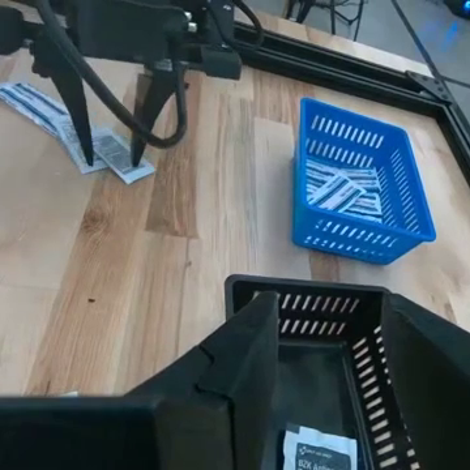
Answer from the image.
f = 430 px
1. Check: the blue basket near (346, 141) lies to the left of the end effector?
no
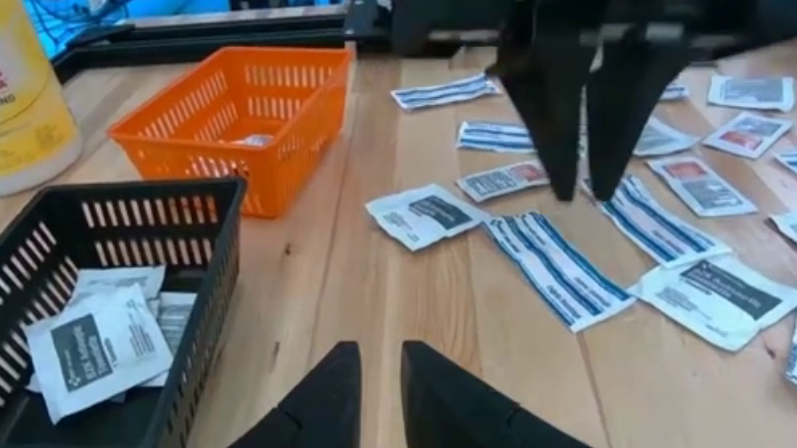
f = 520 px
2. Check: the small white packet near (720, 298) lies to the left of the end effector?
no
